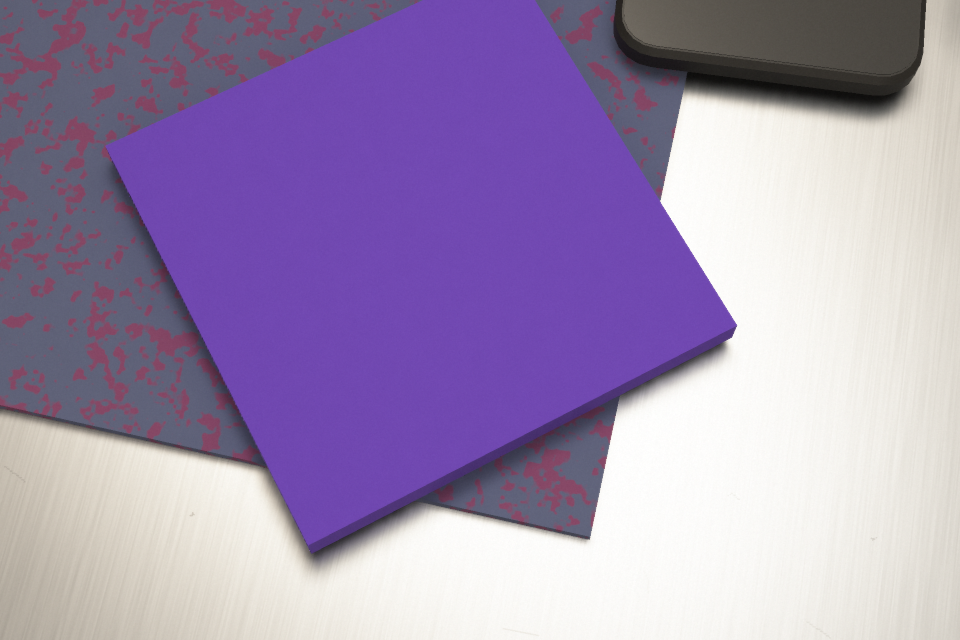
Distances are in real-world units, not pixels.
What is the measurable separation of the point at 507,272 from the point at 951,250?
104 millimetres

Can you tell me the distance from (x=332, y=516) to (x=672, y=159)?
117mm

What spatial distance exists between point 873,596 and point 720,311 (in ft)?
0.228

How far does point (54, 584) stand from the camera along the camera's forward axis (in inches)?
14.51

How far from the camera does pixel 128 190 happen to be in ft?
1.277

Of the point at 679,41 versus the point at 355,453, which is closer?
the point at 355,453

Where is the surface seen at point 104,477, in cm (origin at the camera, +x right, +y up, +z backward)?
(-8.2, -3.4, -37.7)

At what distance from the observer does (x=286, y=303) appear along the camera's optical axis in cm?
38.0

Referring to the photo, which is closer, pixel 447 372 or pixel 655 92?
pixel 447 372

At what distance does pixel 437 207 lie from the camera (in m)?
0.388

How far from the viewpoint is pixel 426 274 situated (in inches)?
15.07

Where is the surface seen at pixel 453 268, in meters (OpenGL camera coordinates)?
(-0.006, 0.011, -0.383)

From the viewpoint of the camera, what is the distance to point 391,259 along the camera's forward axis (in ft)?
1.260

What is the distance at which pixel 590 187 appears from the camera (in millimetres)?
390

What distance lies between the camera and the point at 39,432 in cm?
38.0

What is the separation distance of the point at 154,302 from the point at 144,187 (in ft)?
0.086

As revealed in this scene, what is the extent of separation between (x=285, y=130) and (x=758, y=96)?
0.112 meters

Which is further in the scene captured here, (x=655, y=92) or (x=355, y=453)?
(x=655, y=92)

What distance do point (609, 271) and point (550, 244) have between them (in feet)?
0.048

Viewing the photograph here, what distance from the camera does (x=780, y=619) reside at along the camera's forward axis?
367 millimetres

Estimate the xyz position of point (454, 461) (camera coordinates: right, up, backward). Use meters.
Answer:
(-0.005, -0.030, -0.368)
